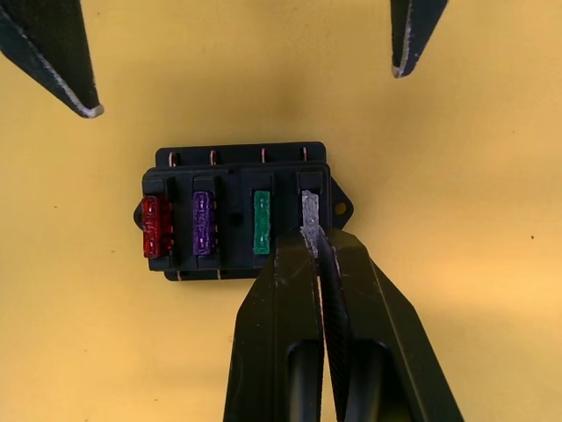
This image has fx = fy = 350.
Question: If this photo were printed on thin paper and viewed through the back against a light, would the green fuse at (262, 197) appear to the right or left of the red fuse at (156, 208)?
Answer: Left

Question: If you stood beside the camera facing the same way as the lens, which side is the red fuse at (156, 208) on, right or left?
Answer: Left

